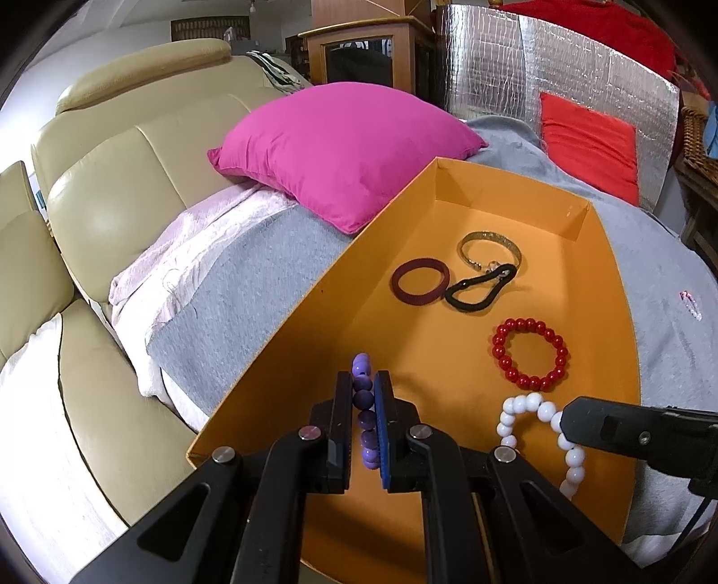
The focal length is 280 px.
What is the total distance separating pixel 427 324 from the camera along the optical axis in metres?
0.191

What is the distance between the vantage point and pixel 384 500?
118mm

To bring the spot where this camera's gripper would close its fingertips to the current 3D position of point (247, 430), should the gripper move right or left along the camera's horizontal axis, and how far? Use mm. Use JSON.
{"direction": "left", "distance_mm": 55}

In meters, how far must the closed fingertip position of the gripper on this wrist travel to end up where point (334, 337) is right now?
0.055

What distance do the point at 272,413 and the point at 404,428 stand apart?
3.28 inches

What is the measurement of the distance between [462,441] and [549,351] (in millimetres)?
95

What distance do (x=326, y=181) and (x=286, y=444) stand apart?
0.253m

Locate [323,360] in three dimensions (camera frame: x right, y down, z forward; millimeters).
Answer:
(-22, 33, 173)

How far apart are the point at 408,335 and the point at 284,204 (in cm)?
27.3

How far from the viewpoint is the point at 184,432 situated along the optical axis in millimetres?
191

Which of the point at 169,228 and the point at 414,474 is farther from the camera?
the point at 169,228

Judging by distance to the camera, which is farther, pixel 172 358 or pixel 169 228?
pixel 169 228

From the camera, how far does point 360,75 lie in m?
0.708

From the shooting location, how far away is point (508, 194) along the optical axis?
263mm

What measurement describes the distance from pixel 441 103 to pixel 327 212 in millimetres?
966

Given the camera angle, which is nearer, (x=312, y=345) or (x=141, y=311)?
(x=312, y=345)

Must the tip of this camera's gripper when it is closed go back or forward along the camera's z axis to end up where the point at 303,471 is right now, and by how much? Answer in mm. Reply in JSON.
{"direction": "back", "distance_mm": 67}

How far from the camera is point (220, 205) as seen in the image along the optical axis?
39.4 cm

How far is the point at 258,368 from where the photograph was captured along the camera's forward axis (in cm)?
12.2

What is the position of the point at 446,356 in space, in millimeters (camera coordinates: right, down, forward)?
(57, 31, 172)

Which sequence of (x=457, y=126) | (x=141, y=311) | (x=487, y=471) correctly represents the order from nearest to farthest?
(x=487, y=471), (x=141, y=311), (x=457, y=126)

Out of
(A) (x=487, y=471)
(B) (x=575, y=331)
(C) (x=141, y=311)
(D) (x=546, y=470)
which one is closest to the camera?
(A) (x=487, y=471)

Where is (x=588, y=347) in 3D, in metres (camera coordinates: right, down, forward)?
(0.179, 0.030, 0.158)

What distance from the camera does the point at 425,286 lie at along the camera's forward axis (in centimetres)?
21.3

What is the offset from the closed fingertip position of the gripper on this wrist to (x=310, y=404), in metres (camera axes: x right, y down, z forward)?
(-0.029, 0.023, 0.028)

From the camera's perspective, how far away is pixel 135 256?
0.315 m

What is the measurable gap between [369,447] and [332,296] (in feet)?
0.292
